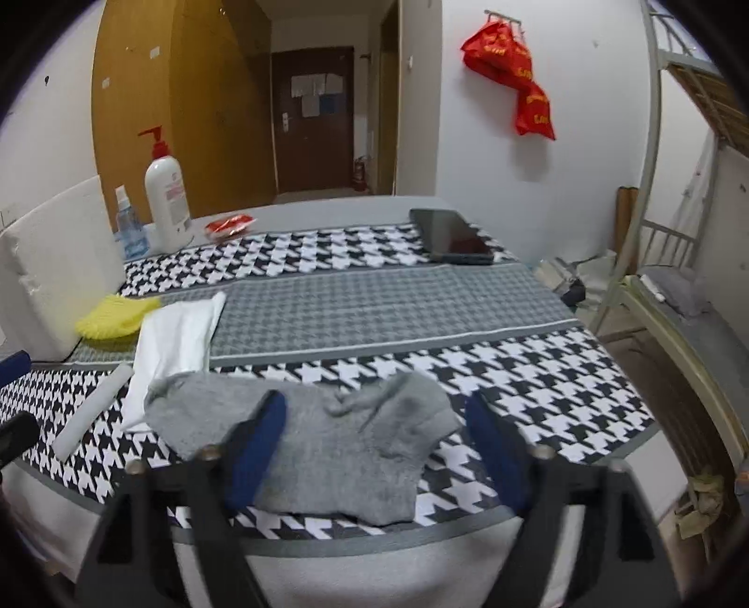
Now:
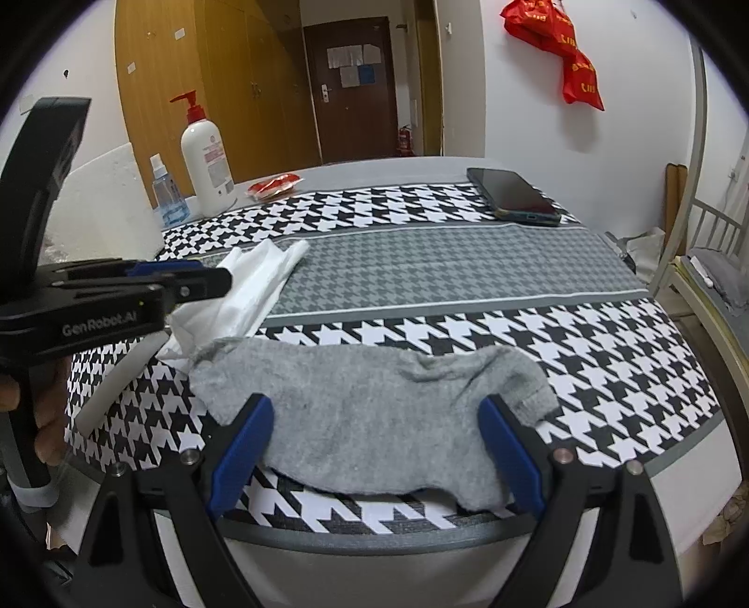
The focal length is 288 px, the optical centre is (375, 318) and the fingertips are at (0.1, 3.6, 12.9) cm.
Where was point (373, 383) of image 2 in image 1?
[301, 417]
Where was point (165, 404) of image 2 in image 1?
[135, 433]
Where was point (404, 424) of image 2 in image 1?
[321, 452]
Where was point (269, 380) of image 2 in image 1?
[213, 408]
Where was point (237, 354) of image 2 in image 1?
[186, 388]
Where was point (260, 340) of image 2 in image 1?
[204, 373]
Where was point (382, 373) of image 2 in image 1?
[308, 409]
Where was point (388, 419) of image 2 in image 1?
[310, 449]
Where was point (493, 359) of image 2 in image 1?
[396, 389]
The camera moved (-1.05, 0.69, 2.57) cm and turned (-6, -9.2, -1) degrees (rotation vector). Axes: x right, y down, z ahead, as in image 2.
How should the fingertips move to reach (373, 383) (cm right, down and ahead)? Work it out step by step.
In image 1: (301, 417)
Lens distortion: too large to triangulate
Depth ≈ 12.7 cm
Right of the camera = (x − centre x) × depth / focal length = (373 − 375) × 12.7 / 288 = -0.1 cm
Down from the camera = (y − centre y) × depth / focal length = (383 − 318) × 12.7 / 288 = 2.9 cm
Offset = (right, down, depth) − fingertips = (-0.1, 2.9, 12.7) − (0.1, 3.6, 12.9) = (-0.2, -0.7, -0.2) cm
If I closed now, would that point be between the fingertips? yes
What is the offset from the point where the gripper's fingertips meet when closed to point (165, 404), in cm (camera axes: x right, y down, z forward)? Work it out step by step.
In image 1: (135, 433)
Lens distortion: too large to triangulate
Depth ≈ 13.0 cm
Right of the camera ≈ -12.3 cm
Down from the camera ≈ 5.1 cm
Offset = (right, down, depth) − fingertips = (-12.3, 5.1, 13.0) − (0.1, 3.6, 12.9) = (-12.4, 1.5, 0.1) cm
If I closed now, would that point be between the fingertips? no
